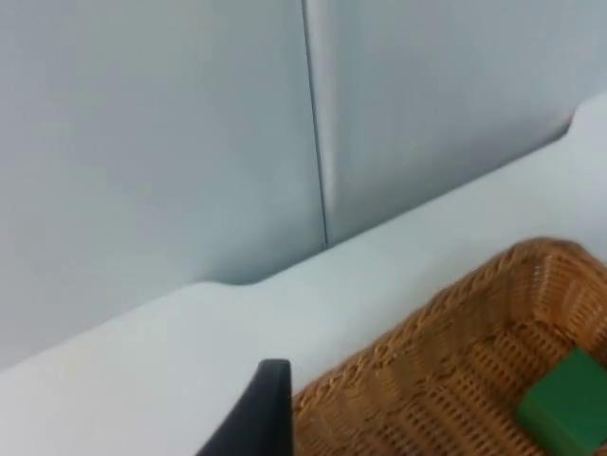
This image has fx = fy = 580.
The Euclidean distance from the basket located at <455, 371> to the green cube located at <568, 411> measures 88 millimetres.
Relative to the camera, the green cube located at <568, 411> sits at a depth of 363 millimetres.
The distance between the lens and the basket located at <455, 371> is 435 millimetres.
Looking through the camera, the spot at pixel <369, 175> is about 518 millimetres away.
